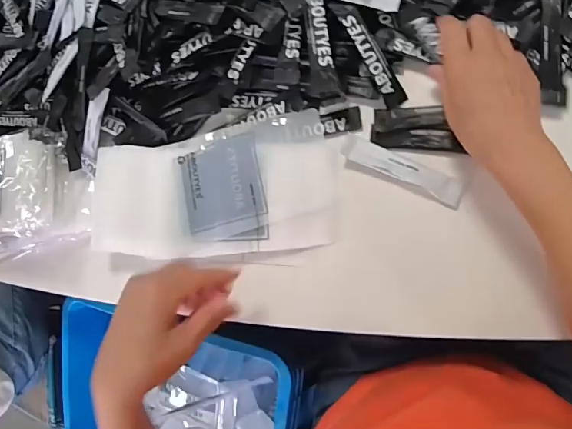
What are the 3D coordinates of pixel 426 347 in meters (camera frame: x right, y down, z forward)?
(0.161, 0.157, 0.520)

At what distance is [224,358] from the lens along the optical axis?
0.745 metres

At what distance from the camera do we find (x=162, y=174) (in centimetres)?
52.9

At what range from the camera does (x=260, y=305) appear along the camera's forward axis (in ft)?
1.604

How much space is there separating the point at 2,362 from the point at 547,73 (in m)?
1.044

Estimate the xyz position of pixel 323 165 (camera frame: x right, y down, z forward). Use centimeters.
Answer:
(3.6, -4.7, 45.8)

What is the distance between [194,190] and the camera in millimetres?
511

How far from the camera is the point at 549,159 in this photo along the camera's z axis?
0.321m

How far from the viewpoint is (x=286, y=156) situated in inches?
18.41

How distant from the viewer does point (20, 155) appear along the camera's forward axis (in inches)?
20.76

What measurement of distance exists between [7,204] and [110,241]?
0.155 metres

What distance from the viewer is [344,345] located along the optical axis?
0.584 meters

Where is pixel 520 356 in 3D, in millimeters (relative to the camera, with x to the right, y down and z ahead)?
(266, 166, 478)

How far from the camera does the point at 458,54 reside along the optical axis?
350 millimetres
